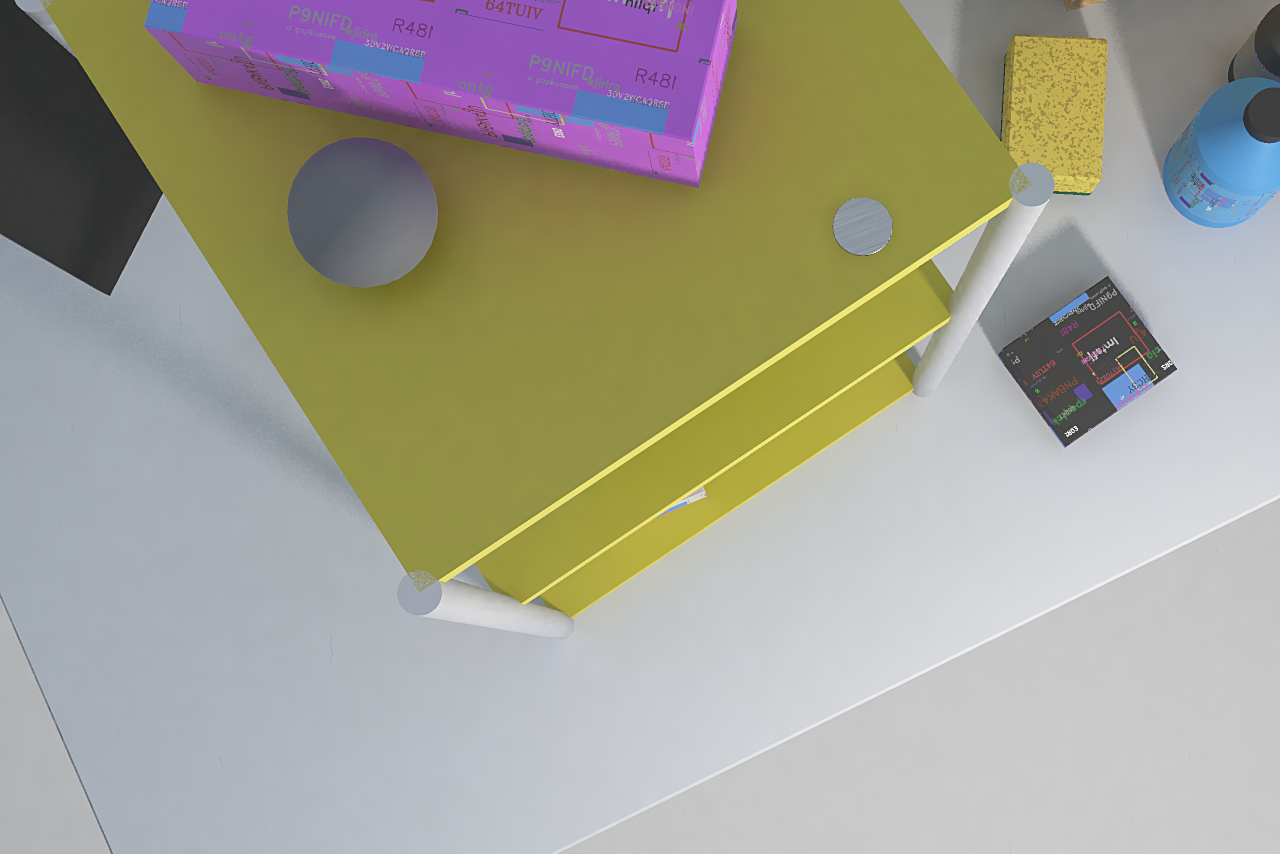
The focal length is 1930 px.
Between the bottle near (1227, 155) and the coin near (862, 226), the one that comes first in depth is the coin.
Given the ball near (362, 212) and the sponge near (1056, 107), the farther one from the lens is the sponge.
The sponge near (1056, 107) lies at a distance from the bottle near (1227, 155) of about 12.7 cm.
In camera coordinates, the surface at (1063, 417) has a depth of 122.4 cm.
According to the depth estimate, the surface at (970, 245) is 127.1 cm from the camera.
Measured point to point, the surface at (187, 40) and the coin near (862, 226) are 26.4 cm apart.
